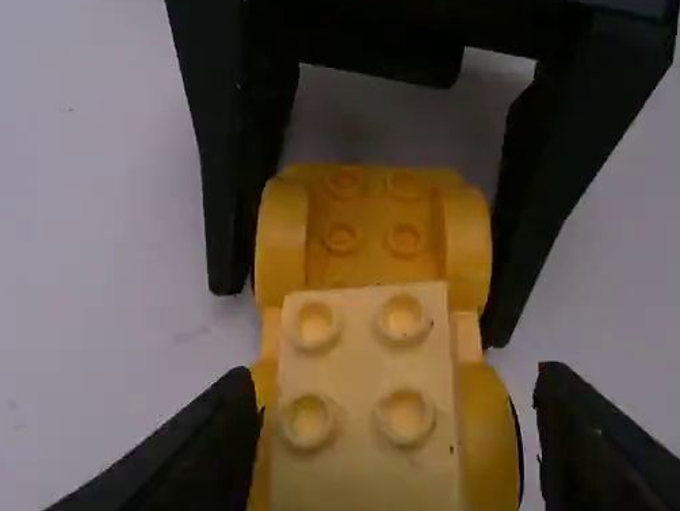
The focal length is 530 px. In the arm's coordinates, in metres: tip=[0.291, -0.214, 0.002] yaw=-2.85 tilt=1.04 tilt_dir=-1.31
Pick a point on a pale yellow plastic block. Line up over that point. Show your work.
Pale yellow plastic block: pixel (362, 422)
Going straight down, the gripper lands at: (399, 394)
Gap right in the picture ≈ -0.007 m
Gap up in the picture ≈ -0.005 m
Picture right, in the arm's axes = (cos(yaw), sin(yaw)) = (cos(-2.85), sin(-2.85)) = (-0.958, -0.287)
Picture up, in the arm's axes = (-sin(yaw), cos(yaw)) = (0.287, -0.958)
Move = gap right × picture right + gap up × picture up = -0.007 × (-0.958, -0.287) + (-0.005) × (0.287, -0.958) = (0.005, 0.007) m
Goal = tip + move = (0.291, -0.214) + (0.005, 0.007) = (0.296, -0.207) m
Length of the move = √(0.005² + 0.007²) = 0.009 m
Lined up before moving (within 0.02 m)? 0.009 < 0.02, so yes
